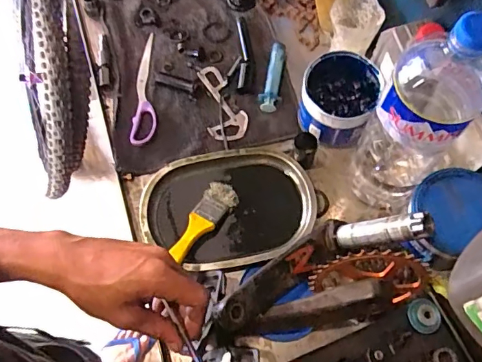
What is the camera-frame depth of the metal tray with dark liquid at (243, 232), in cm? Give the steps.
Opposite edges: (139, 225), (315, 193)
Actual size across the line of sight ~ 23.1 cm
Size in pixels = sqrt((315 - 139)**2 + (225 - 193)**2) = 179 px
Focal length ~ 470 px
Distance from the camera = focal length * actual size / size in pixels = 470 * 23.1 / 179 = 60.7 cm
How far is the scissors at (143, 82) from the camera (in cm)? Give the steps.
Opposite edges: (153, 33), (139, 145)
Actual size across the line of sight ~ 16.7 cm
Size in pixels = sqrt((153 - 139)**2 + (145 - 33)**2) = 113 px
Distance from the camera = focal length * actual size / size in pixels = 470 * 16.7 / 113 = 69.5 cm
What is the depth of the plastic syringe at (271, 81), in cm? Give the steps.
Opposite edges: (281, 42), (265, 112)
Actual size across the line of sight ~ 10.5 cm
Size in pixels = sqrt((281 - 265)**2 + (112 - 42)**2) = 72 px
Distance from the camera = focal length * actual size / size in pixels = 470 * 10.5 / 72 = 68.5 cm
